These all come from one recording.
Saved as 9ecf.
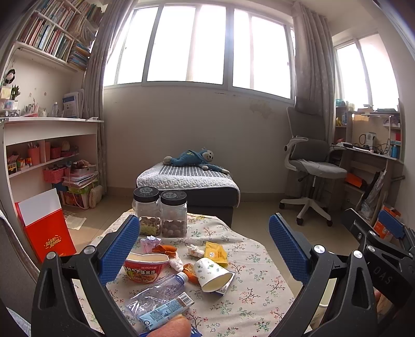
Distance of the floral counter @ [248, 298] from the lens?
about 29.8 centimetres

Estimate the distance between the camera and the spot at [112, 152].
about 135.3 centimetres

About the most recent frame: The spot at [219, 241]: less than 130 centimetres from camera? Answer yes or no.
yes

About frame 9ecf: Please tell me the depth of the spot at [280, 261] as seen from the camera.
about 73.7 centimetres

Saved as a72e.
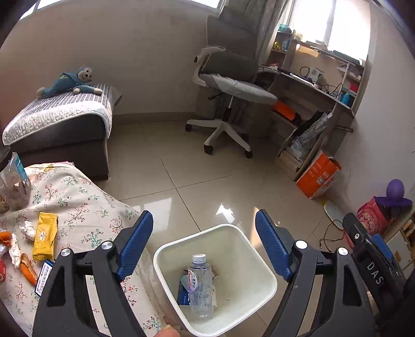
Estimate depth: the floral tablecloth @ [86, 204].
about 31.4 centimetres

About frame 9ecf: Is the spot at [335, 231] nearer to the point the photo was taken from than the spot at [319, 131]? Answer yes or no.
yes

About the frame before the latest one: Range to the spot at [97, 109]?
about 113.0 centimetres

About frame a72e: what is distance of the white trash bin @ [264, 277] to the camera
about 29.7 centimetres

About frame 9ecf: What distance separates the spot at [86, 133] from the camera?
about 101.5 centimetres

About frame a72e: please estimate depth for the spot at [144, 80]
about 100.5 centimetres

